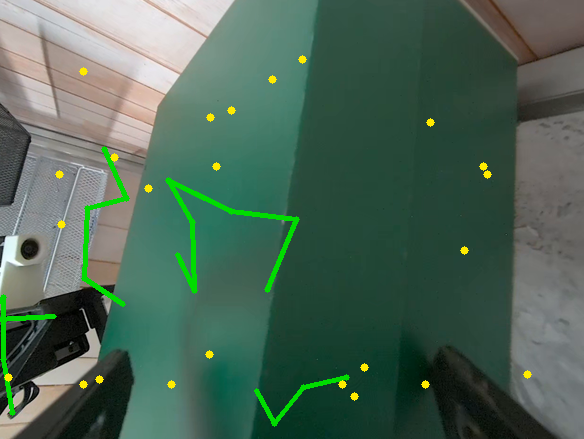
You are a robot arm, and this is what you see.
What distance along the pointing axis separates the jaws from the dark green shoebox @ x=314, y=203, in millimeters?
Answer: ~6 mm
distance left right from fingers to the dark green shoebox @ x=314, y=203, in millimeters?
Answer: Right: 6 mm
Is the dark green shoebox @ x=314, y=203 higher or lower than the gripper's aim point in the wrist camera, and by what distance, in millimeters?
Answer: Up: 50 mm
